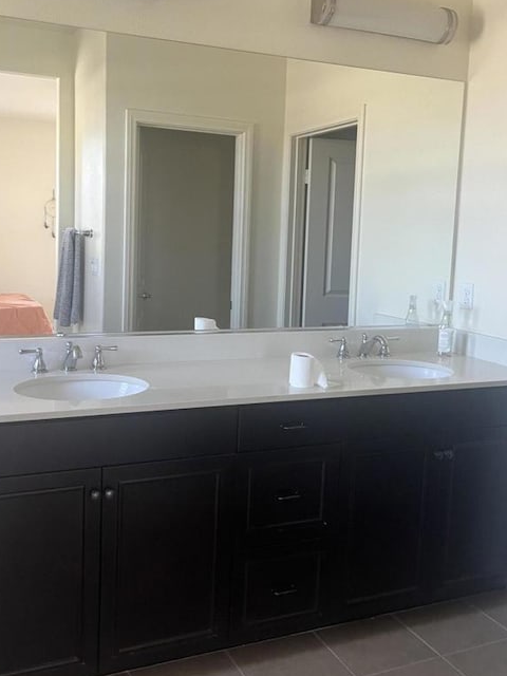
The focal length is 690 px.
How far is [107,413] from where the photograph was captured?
1.90m

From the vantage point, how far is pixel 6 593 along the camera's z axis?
1869 mm

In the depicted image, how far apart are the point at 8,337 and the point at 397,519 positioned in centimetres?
145

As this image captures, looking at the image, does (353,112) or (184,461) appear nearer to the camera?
(184,461)

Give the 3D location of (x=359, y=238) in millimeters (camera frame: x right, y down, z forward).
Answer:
(444, -420, 2906)

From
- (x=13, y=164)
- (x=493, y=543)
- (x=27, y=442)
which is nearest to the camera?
(x=27, y=442)

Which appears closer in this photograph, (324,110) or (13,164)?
(13,164)

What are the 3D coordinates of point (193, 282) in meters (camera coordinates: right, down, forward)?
(-0.22, -0.21, 2.54)

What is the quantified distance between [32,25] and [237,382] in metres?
1.33

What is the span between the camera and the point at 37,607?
75.3 inches

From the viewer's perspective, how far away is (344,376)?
8.12ft

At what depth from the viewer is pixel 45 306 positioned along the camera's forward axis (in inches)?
91.4

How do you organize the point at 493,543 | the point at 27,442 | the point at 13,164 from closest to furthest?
the point at 27,442 → the point at 13,164 → the point at 493,543

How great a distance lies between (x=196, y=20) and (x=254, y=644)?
2119 millimetres

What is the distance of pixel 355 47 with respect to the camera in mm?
2650

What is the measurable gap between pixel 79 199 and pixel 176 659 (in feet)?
4.98

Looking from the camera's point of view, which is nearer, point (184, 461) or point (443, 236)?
point (184, 461)

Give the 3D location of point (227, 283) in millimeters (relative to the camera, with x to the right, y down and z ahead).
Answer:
(-99, -208, 2622)

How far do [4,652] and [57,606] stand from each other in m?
0.17

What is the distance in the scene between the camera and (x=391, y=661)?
2.29m

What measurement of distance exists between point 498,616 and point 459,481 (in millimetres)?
534

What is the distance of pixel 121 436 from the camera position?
1932 millimetres

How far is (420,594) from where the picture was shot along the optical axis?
250cm
